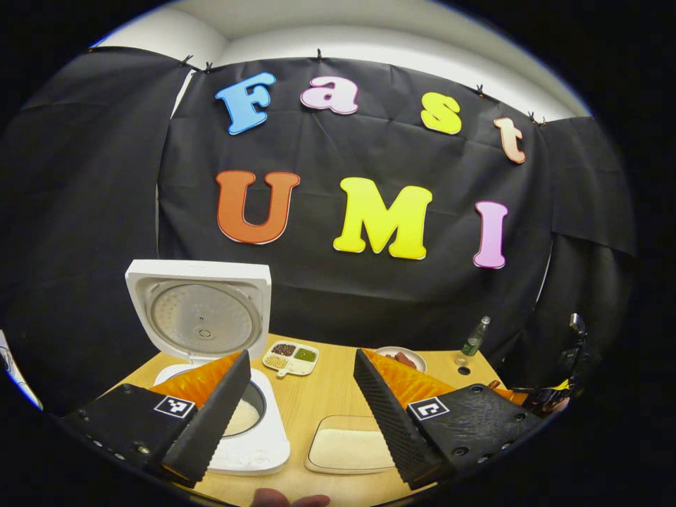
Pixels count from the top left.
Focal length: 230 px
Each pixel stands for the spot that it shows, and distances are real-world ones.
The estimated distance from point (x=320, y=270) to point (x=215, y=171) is 56.1 cm.
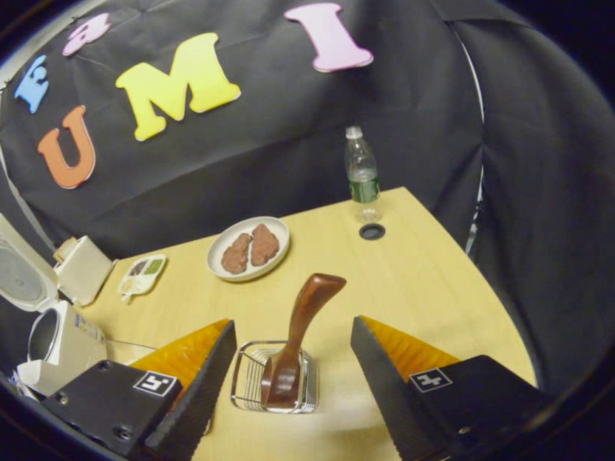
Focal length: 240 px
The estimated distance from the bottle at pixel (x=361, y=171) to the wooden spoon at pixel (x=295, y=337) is 35.4 cm.
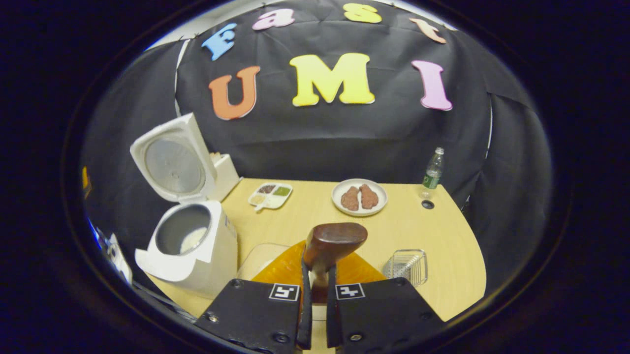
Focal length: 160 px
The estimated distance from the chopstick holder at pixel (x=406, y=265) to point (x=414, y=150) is 59.0 cm.
